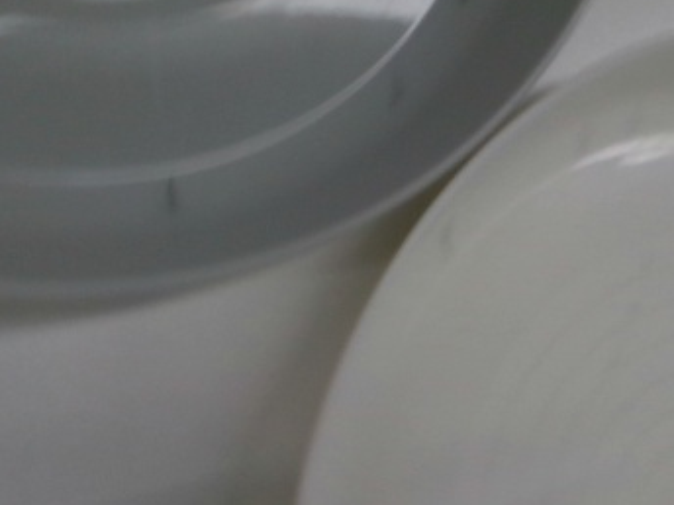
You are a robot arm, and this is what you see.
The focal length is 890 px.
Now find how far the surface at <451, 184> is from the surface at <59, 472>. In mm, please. It's about 79 mm.
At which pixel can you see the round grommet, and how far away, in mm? This photo doesn't show any round grommet.
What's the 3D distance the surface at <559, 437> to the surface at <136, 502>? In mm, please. Around 79 mm, point to point.
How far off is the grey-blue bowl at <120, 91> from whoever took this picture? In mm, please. The depth is 148 mm.
